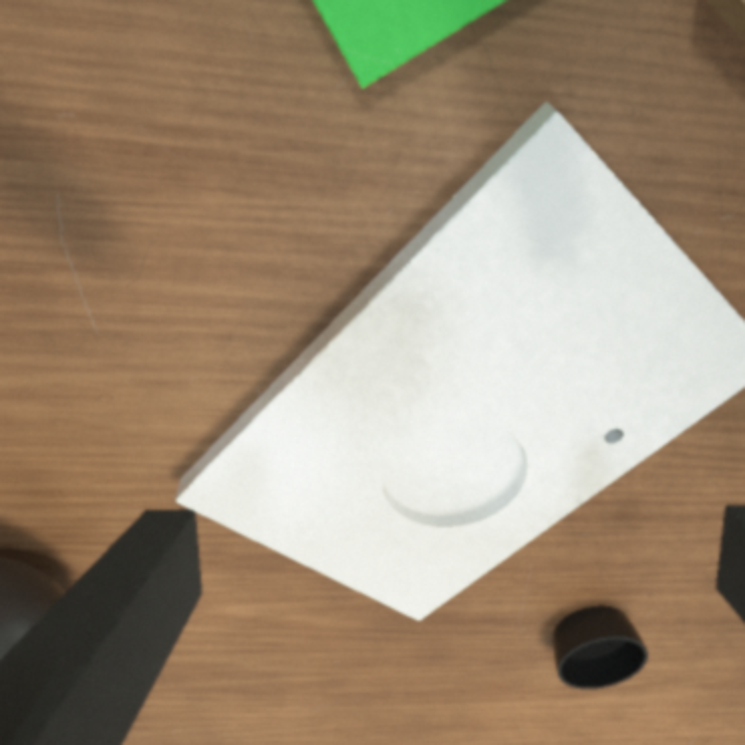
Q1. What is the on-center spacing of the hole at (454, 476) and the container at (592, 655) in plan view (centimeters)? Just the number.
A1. 12.8

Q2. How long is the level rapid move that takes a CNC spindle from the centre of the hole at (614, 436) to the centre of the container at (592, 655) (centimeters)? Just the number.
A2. 12.4

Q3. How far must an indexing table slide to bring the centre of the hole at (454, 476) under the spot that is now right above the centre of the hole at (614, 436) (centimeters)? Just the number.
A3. 5.3

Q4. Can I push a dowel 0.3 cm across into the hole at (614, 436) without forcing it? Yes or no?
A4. Yes

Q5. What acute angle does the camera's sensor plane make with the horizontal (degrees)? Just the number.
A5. 35

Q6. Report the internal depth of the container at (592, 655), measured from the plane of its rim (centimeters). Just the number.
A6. 1.2

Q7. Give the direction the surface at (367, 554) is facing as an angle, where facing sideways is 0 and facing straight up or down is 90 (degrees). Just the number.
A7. 90

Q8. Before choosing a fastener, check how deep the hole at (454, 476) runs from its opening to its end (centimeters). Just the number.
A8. 0.6

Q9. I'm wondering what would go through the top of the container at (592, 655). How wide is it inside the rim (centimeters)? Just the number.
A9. 3.6

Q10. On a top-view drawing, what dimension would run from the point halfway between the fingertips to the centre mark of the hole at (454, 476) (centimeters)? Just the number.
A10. 5.7

